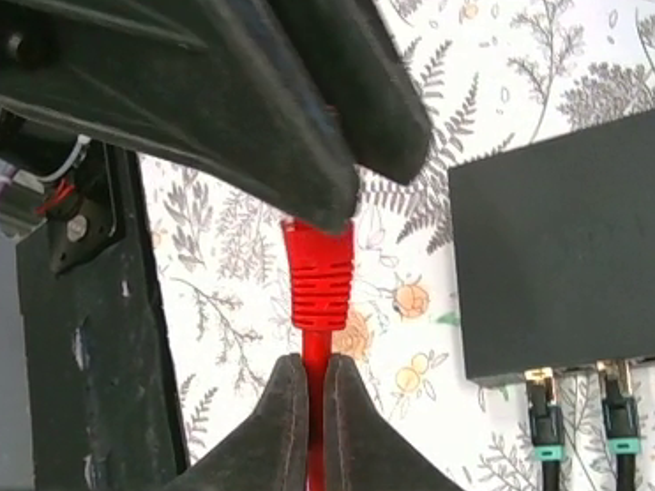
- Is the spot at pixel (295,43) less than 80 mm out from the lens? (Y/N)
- N
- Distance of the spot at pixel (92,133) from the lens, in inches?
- Roughly 5.3 in
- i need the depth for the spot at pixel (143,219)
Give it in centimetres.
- Roughly 48.0 cm
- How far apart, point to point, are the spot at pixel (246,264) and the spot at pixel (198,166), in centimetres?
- Roughly 28.2 cm
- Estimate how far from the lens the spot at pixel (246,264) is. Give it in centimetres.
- Roughly 40.8 cm
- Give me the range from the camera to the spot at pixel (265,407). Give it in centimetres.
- Roughly 11.0 cm
